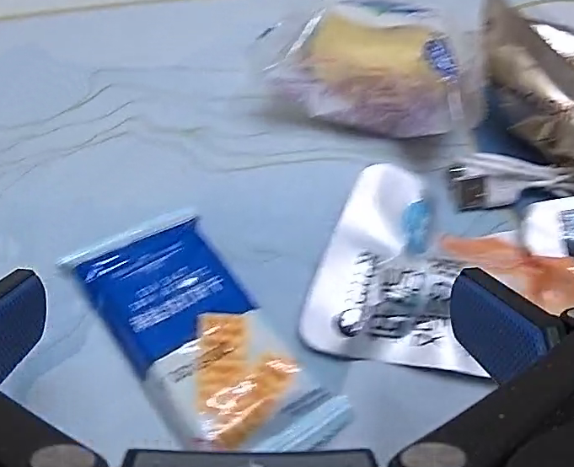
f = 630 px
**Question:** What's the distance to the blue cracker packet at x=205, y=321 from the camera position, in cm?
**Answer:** 18.6 cm

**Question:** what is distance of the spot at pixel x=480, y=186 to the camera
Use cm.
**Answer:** 23.4 cm

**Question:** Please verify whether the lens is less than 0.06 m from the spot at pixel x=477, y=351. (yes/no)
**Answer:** no

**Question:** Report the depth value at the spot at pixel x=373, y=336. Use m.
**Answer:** 0.195 m

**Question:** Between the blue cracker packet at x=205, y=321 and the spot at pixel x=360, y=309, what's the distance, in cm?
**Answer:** 4.8 cm

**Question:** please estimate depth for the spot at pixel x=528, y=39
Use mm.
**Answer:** 222 mm

